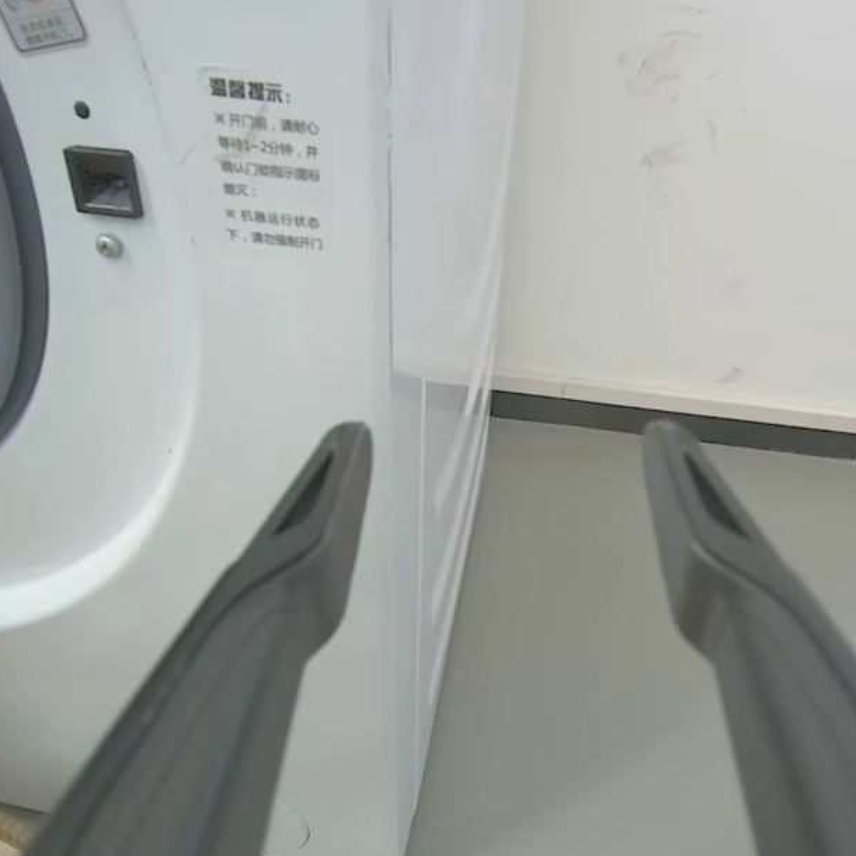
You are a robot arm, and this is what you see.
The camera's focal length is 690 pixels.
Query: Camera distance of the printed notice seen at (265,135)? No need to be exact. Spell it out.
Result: one hundred ninety-four millimetres
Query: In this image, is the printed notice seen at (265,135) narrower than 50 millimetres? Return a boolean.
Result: true
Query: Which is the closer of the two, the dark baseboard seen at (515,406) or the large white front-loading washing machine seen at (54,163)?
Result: the large white front-loading washing machine
